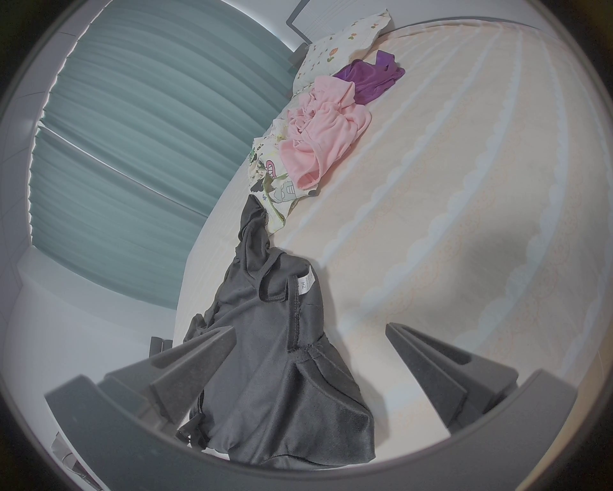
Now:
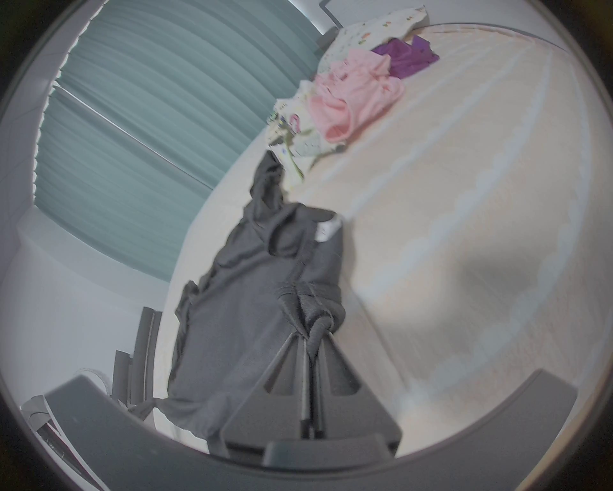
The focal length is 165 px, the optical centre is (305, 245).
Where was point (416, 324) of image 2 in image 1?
[373, 359]
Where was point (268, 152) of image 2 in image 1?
[251, 197]
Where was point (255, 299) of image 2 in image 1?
[256, 336]
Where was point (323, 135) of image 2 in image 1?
[296, 184]
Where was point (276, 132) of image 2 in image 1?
[257, 172]
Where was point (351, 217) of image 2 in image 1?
[325, 264]
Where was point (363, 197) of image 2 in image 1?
[332, 247]
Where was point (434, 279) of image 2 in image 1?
[386, 323]
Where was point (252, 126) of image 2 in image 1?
[237, 151]
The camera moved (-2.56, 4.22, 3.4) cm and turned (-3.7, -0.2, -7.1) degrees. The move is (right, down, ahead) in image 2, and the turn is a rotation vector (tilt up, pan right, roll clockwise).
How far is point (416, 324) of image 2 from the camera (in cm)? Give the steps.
In image 1: (373, 359)
Lens distortion: too large to triangulate
Estimated depth ≈ 8.7 cm
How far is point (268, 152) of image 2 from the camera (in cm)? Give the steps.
In image 1: (251, 197)
Lens distortion: too large to triangulate
Estimated depth ≈ 28.3 cm
